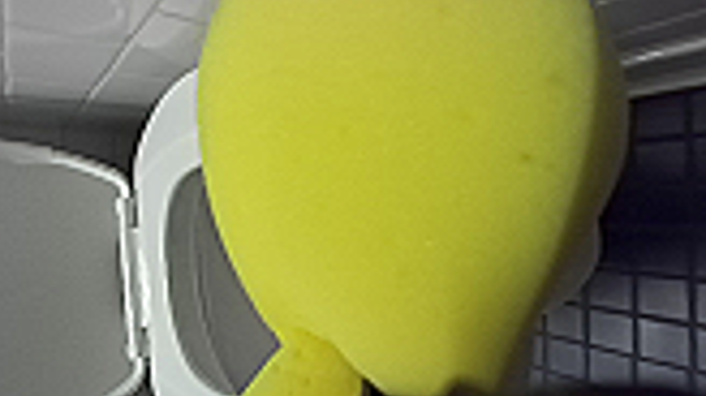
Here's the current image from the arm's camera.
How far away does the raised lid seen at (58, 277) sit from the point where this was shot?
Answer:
approximately 44.1 cm
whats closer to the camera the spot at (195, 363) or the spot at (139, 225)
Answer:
the spot at (195, 363)
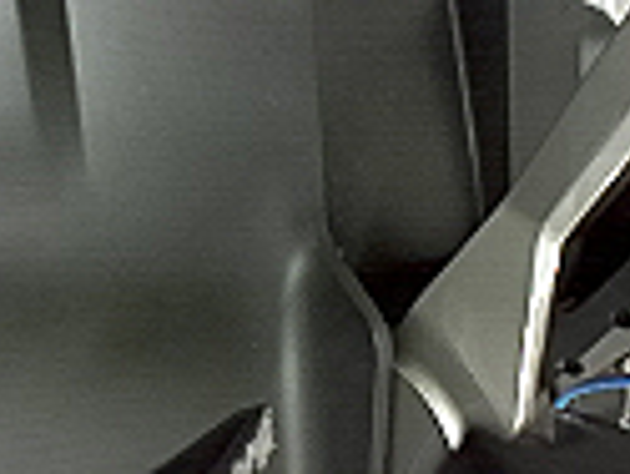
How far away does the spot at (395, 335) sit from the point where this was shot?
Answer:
approximately 24.5 cm
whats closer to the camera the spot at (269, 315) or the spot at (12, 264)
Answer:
the spot at (12, 264)
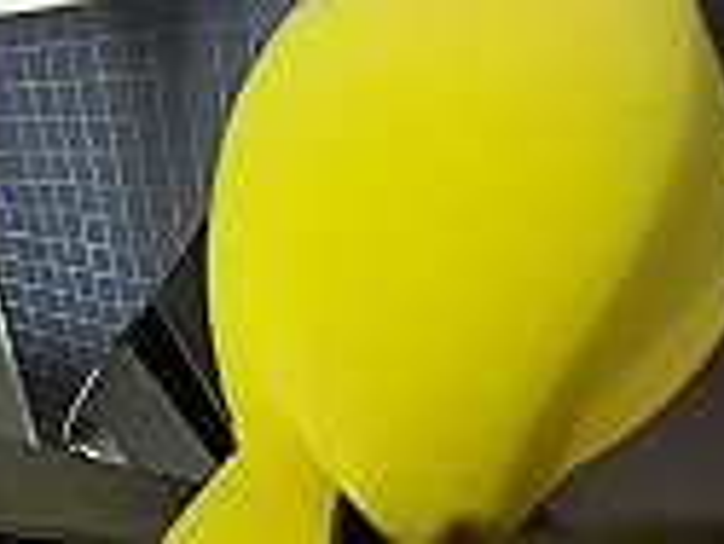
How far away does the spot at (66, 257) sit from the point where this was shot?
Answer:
approximately 85.4 cm
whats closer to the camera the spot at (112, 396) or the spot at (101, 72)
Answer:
the spot at (112, 396)
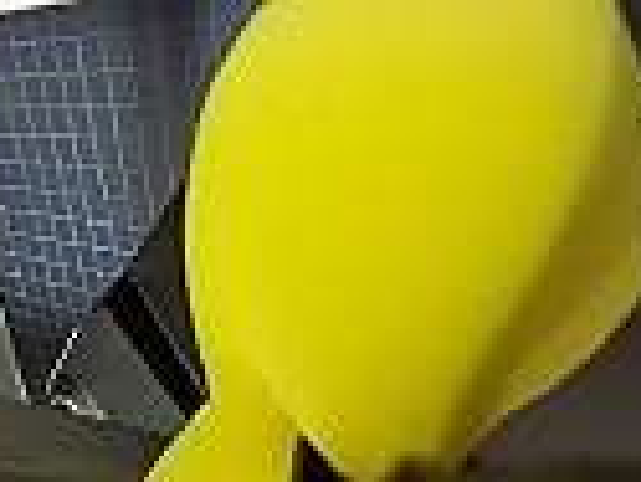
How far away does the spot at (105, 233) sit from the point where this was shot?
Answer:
approximately 78.7 cm
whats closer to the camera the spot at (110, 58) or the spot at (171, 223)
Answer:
the spot at (171, 223)
